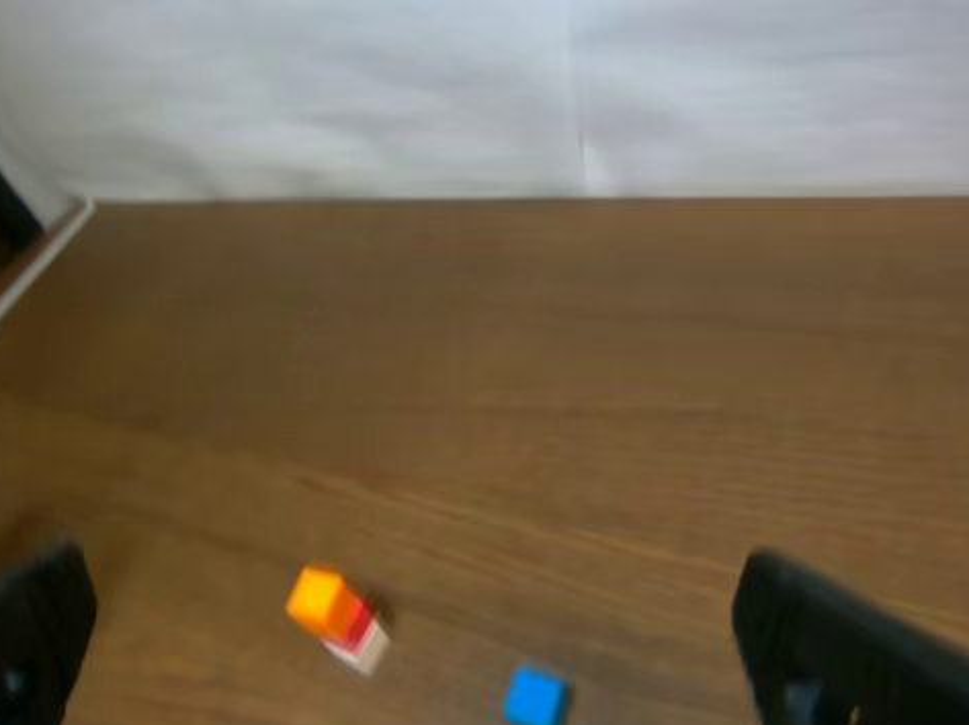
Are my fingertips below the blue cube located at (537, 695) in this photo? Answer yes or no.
no

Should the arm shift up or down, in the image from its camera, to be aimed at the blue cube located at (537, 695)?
down

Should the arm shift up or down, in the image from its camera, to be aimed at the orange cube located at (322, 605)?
down

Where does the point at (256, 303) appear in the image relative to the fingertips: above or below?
above

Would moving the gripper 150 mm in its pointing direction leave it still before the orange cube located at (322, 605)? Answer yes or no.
yes

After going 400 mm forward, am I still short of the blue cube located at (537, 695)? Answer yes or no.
no

